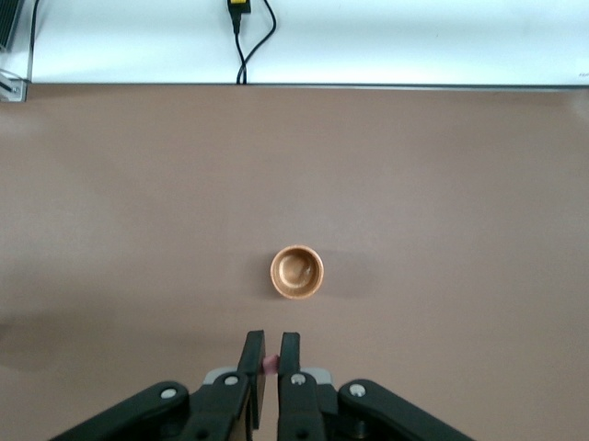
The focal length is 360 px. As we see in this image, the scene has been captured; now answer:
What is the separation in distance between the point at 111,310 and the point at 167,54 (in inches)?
19.84

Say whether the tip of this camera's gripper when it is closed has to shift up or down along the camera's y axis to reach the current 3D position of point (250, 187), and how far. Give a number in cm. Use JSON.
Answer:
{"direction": "up", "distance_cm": 12.4}

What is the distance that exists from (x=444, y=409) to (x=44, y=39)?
1.04 meters

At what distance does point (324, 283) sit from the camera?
0.66 metres

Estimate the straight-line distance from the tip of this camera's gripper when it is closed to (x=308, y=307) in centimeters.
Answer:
49.9

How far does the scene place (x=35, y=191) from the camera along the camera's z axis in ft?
2.20

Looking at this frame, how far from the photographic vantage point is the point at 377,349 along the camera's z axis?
645 millimetres

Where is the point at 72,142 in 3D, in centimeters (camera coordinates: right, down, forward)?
(-43.2, -15.3, 68.0)

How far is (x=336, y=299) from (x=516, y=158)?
44.1cm

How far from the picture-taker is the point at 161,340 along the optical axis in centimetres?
64.5

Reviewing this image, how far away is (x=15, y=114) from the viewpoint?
2.245 feet

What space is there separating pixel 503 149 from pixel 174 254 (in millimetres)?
659

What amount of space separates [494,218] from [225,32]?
63.7cm

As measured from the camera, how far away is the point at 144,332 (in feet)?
2.12

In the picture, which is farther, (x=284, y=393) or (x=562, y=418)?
(x=562, y=418)

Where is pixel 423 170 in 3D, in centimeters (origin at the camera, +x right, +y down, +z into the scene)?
(24.2, -9.8, 67.7)

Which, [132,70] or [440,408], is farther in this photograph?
[132,70]

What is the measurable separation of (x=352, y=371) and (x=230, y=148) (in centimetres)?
47.1

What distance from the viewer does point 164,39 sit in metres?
0.70

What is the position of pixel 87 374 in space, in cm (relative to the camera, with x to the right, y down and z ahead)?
(-37.8, 27.7, 63.9)

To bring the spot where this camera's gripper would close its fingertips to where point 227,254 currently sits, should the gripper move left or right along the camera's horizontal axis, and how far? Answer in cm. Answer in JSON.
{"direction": "left", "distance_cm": 11.7}

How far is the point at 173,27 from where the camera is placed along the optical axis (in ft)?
2.31

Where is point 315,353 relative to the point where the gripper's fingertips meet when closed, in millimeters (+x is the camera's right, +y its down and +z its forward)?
(44, 179, 481)

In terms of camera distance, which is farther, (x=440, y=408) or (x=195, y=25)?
(x=195, y=25)

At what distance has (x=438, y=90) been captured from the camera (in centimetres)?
69.3
